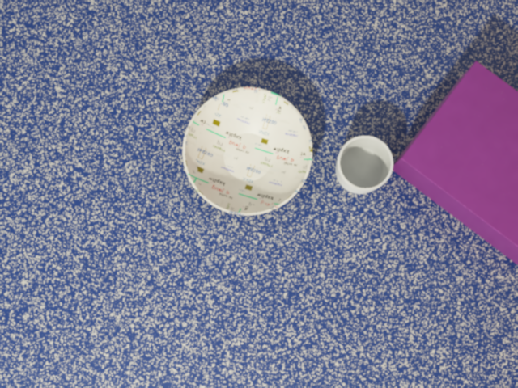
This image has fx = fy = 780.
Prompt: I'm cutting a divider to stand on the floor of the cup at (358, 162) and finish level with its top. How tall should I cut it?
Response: 5.2 centimetres

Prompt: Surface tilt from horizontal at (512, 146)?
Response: 0 degrees

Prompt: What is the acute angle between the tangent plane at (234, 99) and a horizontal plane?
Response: 55 degrees

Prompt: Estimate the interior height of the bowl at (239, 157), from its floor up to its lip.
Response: 4.6 centimetres

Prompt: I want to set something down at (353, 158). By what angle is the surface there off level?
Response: 0 degrees

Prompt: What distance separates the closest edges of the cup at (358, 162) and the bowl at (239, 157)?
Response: 3.1 centimetres

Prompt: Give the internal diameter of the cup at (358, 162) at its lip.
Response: 6.1 centimetres

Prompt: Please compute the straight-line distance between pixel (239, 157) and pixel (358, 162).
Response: 15.1 centimetres

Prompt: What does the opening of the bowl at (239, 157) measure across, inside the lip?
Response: 15.3 centimetres

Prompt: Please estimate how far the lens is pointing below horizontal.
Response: 83 degrees

